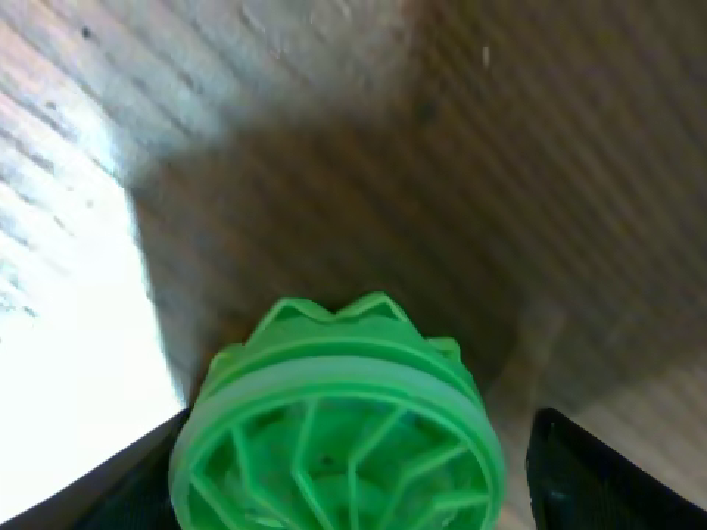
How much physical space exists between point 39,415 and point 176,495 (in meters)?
0.04

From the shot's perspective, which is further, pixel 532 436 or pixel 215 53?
pixel 532 436

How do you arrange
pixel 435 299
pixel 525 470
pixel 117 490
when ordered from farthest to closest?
pixel 525 470, pixel 435 299, pixel 117 490

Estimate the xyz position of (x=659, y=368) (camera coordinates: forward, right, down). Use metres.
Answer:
(0.093, 0.061, 0.021)

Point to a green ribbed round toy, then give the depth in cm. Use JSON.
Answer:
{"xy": [332, 398], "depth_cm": 6.5}

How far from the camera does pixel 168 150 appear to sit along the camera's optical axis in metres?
0.07

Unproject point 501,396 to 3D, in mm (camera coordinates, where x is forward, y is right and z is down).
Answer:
(95, 30, 26)

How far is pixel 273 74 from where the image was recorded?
0.222 feet

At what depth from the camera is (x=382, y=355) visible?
0.07 metres

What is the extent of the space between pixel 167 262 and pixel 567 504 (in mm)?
79

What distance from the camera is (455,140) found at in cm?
7.2

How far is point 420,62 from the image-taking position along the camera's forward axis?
6.7 cm

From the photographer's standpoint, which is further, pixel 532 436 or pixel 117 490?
pixel 532 436

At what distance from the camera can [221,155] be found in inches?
2.85

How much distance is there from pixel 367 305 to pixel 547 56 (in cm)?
4.6

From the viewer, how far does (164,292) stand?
0.08 m

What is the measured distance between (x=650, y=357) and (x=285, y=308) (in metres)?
0.07

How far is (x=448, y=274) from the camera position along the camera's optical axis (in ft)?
0.27
